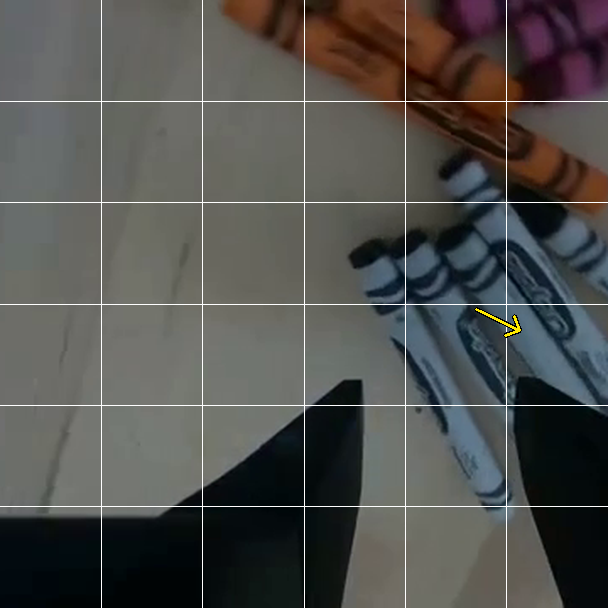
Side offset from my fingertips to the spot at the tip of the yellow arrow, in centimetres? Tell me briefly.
1.9 cm to the right, approximately.

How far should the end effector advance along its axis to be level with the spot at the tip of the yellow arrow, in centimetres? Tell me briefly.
About 1.8 cm along the axis.

